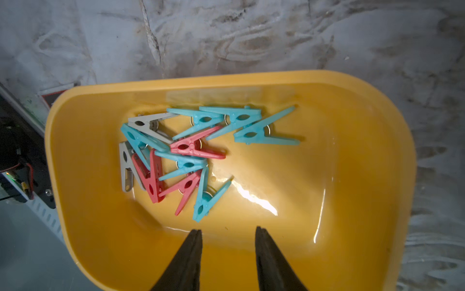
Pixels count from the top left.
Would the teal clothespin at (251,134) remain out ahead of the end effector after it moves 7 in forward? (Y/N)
N.
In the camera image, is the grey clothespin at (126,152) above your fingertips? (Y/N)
Y.
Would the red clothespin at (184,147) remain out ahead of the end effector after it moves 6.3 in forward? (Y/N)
N.
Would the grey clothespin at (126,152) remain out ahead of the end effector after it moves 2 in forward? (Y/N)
Y.
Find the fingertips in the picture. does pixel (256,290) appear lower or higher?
Lower.
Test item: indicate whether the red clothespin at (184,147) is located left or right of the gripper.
Left.
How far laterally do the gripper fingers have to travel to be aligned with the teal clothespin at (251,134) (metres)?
Right by 0.018 m.
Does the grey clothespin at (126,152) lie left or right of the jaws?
Left.
